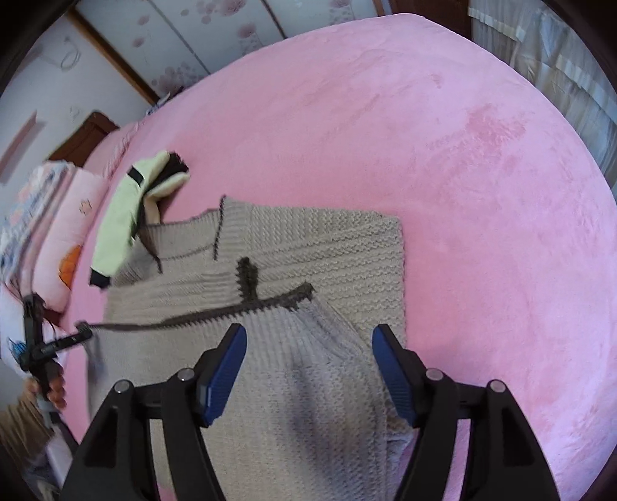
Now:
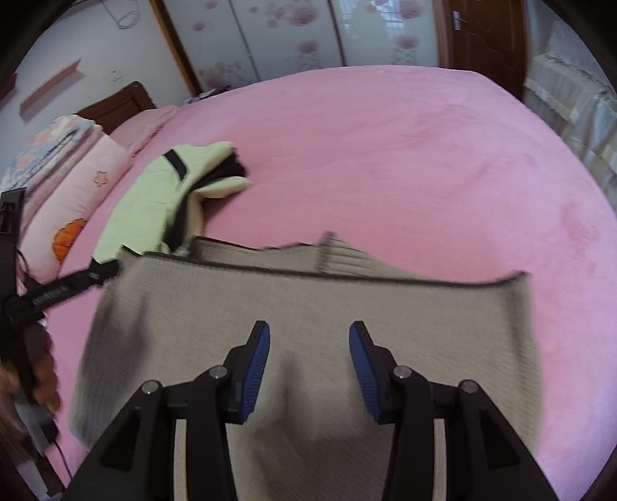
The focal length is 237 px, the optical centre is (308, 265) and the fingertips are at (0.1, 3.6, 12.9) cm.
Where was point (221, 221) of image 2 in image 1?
[171, 211]
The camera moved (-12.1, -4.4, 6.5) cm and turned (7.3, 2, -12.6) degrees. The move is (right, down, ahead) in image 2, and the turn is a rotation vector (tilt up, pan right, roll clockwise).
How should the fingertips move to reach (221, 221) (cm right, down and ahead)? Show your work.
In image 1: (171, 211)
Lens distortion: too large to triangulate
Depth ≈ 32.0 cm
Right of the camera ≈ -12.6 cm
Down from the camera ≈ -6.3 cm
From the fingertips = (right, down, depth) − fingertips = (-12.6, -6.3, 32.0) − (0.1, 3.6, 12.9) = (-12.7, -9.9, 19.1) cm
Is that point where the fingertips would close? no
